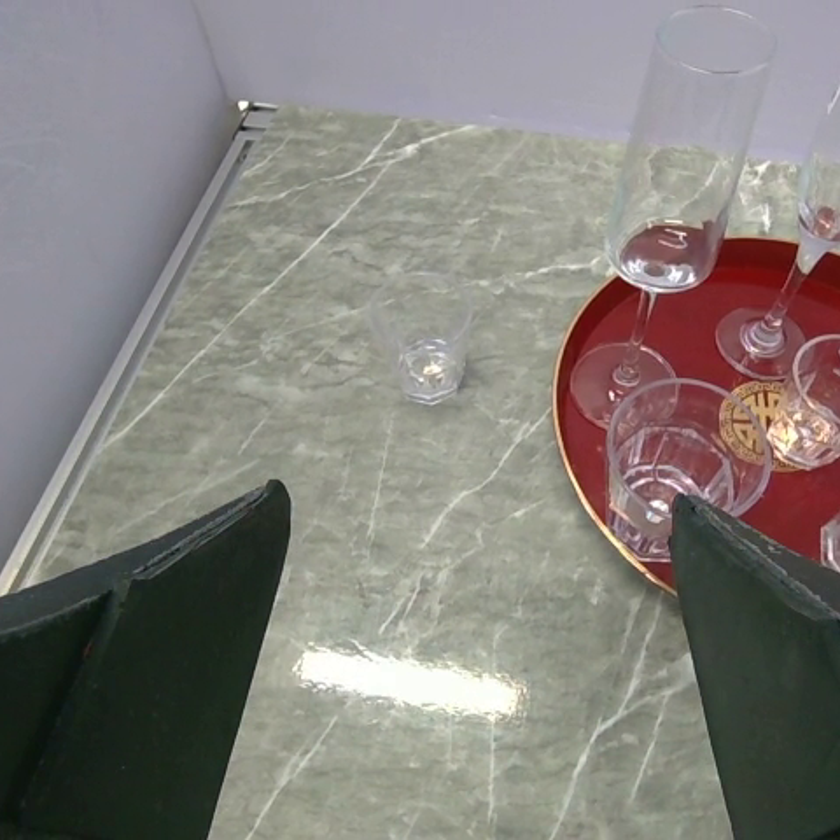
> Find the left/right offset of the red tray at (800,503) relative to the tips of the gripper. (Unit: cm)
19.1 right
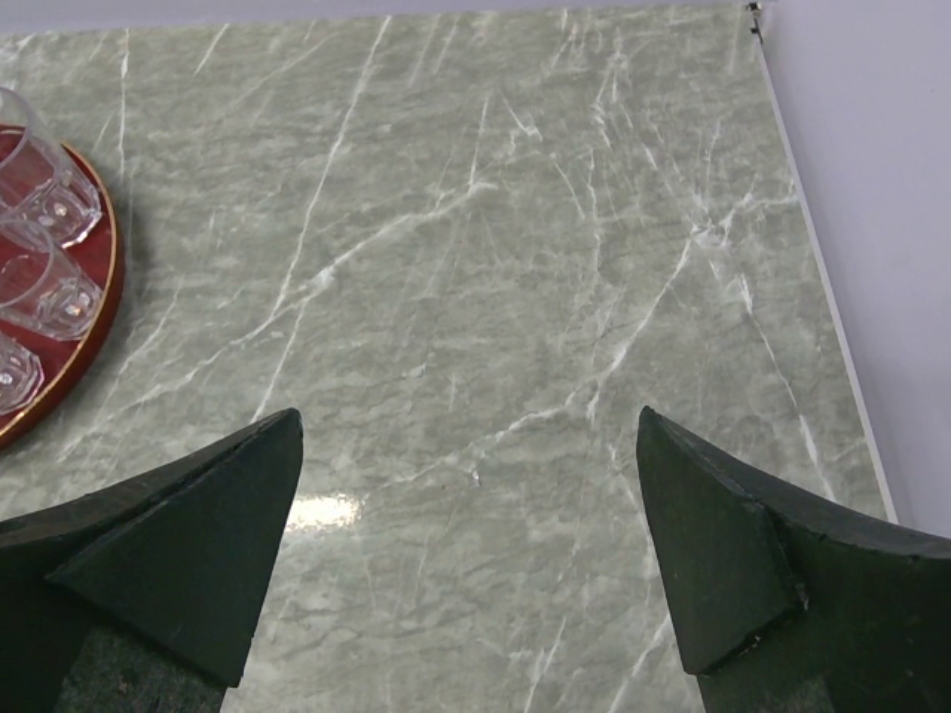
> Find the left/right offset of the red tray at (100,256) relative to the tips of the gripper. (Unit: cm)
28.9 left
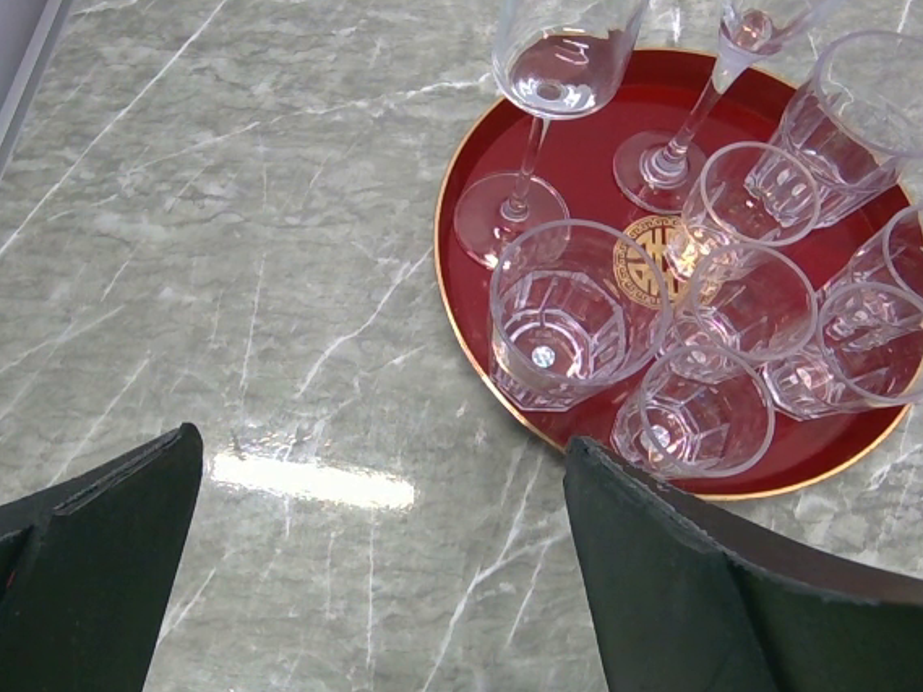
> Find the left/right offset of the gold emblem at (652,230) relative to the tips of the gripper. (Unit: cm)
16.1 right
